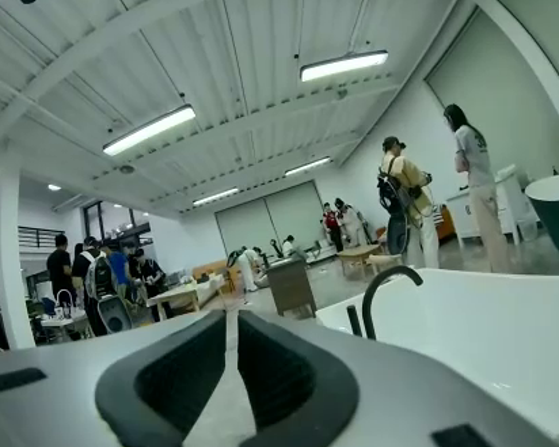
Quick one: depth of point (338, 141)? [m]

4.71 m

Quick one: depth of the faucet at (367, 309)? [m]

0.53 m

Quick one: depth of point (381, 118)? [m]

4.11 m

